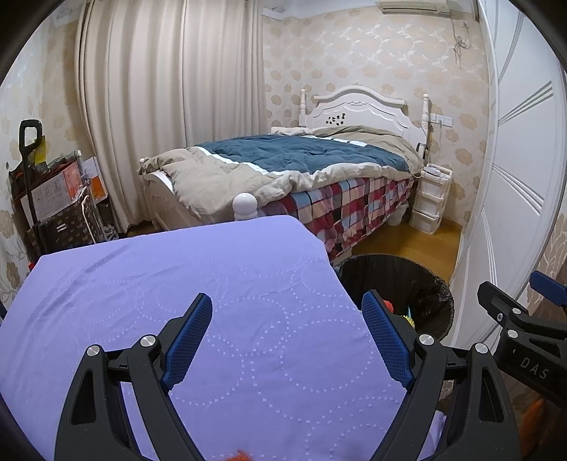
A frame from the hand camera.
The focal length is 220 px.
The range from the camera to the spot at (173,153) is 102.6 cm.
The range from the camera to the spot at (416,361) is 6.1 cm.
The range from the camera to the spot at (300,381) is 17.9 cm.
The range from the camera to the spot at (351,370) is 18.4 cm.
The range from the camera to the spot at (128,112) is 124.3 cm.
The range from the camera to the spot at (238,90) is 192.5 cm.
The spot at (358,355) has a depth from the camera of 19.9 cm.
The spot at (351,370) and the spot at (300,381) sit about 5.2 cm from each other.
